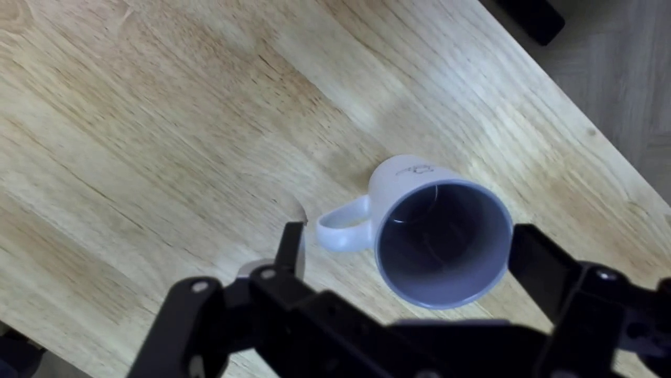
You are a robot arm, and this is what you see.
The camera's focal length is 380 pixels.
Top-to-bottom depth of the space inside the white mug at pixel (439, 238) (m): 0.118
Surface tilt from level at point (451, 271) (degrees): 89
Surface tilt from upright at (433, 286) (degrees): 4
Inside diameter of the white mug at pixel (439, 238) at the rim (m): 0.076
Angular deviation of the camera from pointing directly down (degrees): 15
